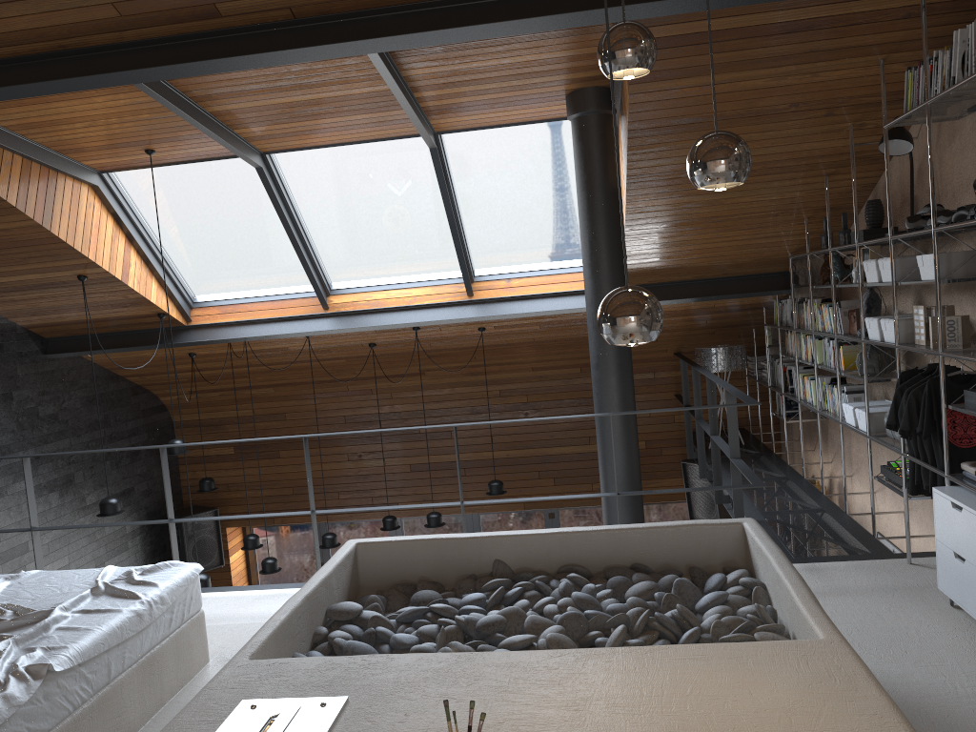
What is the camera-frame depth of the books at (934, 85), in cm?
404.2
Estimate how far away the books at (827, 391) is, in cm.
626.7
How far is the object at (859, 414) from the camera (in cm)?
548.3
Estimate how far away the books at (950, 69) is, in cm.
379.9
